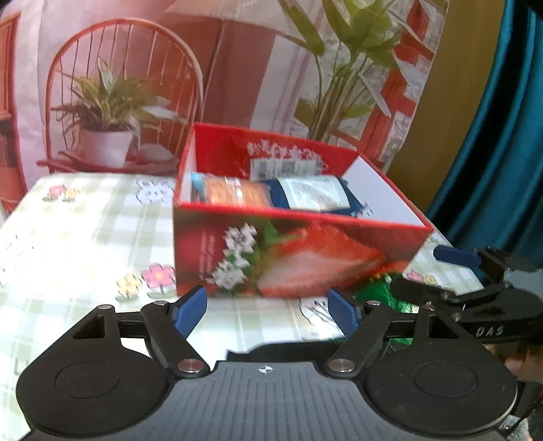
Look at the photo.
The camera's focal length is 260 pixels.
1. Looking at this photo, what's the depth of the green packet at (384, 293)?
roughly 27.7 cm
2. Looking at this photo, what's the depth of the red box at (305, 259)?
roughly 26.2 cm
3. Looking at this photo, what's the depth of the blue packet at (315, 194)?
roughly 34.7 cm
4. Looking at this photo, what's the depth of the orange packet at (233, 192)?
roughly 29.4 cm
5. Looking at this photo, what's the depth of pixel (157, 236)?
roughly 33.5 cm
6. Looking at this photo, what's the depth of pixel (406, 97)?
roughly 52.2 cm
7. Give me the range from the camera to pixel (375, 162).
roughly 62.8 cm
